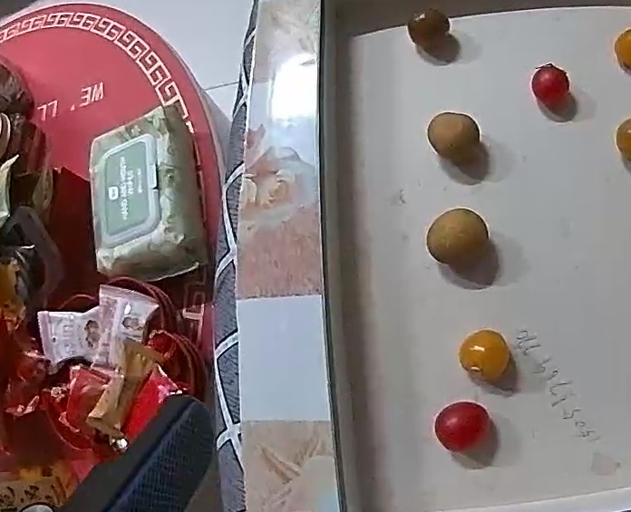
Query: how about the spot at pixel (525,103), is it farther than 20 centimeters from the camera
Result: Yes.
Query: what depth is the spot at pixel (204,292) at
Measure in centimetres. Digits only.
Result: 49.4
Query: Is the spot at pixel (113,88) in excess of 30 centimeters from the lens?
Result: Yes.
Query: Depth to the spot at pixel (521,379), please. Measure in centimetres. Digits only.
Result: 24.1
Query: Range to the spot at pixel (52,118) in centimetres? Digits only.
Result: 63.6
